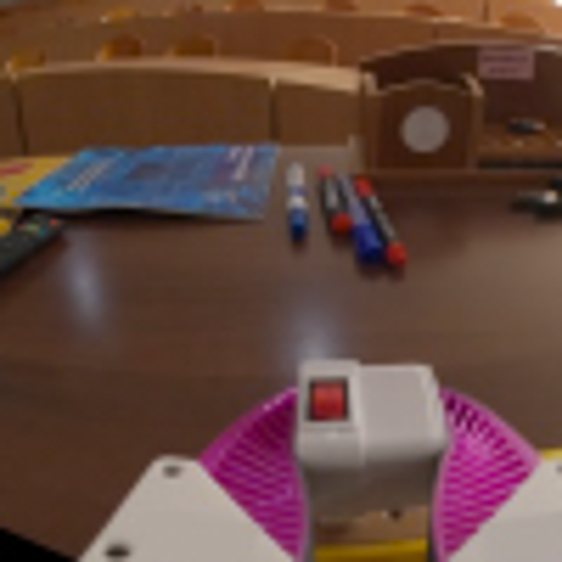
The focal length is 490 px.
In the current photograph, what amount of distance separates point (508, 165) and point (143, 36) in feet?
10.95

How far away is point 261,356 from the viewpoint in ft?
1.03

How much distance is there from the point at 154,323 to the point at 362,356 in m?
0.15

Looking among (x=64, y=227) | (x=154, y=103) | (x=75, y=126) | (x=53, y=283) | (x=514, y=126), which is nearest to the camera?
(x=53, y=283)

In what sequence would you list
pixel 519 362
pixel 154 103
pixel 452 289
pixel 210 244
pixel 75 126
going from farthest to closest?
pixel 75 126
pixel 154 103
pixel 210 244
pixel 452 289
pixel 519 362

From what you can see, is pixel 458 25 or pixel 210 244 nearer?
pixel 210 244

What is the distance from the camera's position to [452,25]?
243.7 centimetres

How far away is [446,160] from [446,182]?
25 millimetres

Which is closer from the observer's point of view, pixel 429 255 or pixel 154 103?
pixel 429 255

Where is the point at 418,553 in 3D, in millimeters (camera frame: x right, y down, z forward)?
(47, 109, 165)

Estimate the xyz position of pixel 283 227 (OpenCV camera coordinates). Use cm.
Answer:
(0.2, -4.9, 45.3)

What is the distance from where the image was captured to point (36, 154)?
2.53 metres

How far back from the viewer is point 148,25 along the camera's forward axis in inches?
121.79

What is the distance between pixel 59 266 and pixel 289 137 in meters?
1.52

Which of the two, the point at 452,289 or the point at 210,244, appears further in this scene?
the point at 210,244

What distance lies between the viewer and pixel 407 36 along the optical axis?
257.6 cm

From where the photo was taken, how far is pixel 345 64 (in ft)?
9.20

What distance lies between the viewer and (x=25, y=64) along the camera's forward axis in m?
3.38

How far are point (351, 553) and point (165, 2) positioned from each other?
501.7 cm

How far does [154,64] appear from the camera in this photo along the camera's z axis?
6.934 ft

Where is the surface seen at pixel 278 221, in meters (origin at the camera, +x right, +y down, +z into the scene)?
(-0.003, -0.055, 0.460)

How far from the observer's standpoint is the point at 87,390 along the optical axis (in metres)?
0.29

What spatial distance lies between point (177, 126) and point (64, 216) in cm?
173.6
